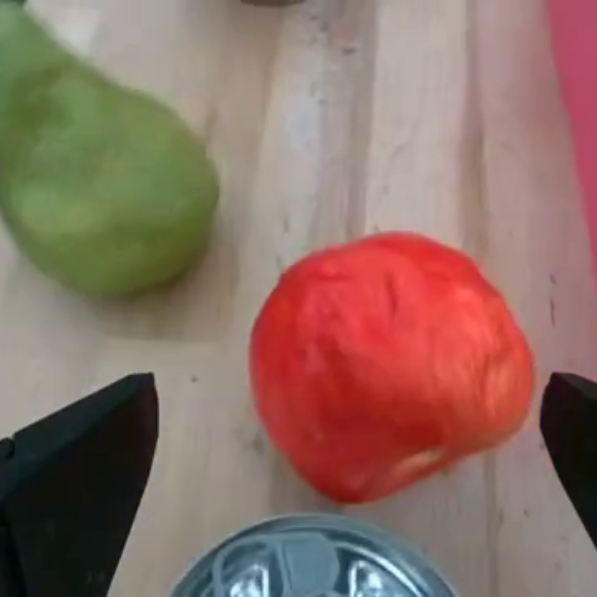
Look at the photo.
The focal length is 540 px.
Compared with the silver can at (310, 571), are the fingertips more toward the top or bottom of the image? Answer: top
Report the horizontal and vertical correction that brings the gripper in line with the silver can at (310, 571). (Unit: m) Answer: 0.007 to the left; 0.060 down
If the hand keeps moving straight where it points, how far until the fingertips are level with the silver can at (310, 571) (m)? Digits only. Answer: 0.010
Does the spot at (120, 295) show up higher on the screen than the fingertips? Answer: yes
